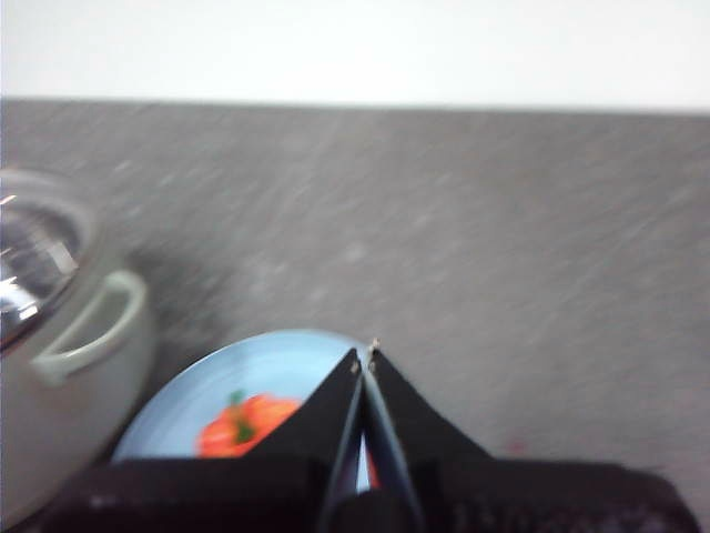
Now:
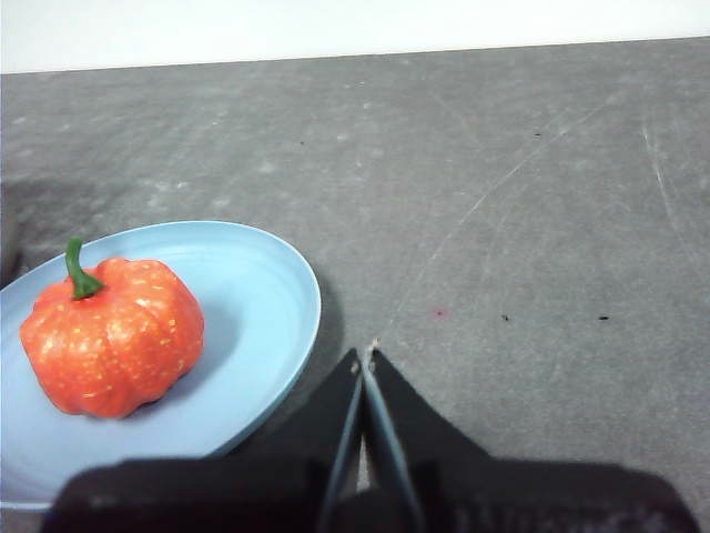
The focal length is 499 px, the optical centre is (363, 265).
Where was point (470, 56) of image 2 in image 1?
[542, 118]
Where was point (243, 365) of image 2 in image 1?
hidden
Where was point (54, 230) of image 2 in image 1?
[175, 313]
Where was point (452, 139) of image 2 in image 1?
[525, 234]
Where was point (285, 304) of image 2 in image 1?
hidden
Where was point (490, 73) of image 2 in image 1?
[562, 146]
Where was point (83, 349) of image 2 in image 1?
hidden
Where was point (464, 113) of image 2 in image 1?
[536, 201]
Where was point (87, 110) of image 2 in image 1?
[183, 160]
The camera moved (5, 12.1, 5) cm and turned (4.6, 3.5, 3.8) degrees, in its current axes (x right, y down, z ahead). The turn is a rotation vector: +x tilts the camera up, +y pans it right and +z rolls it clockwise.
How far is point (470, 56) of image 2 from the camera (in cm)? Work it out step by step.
Match in image 1: (542, 118)
Lens distortion: small
Without the rotation = (542, 118) rotated by (-4.6, -3.5, -3.8) degrees = (497, 153)
Shift in y = 153 - 56 = 97 px
Pixels from centre = 153 - 265 = -112 px
Depth = (focal length * move down - pixels from centre * move ahead) / shift = (499 * 12.1 - (-112) * 5) / 97 = (6037.9 - (-560)) / 97 = 6597.9 / 97 = 68.0 cm
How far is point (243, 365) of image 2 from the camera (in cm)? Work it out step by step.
Match in image 1: hidden, so can't triangulate
Depth ≈ 27.3 cm
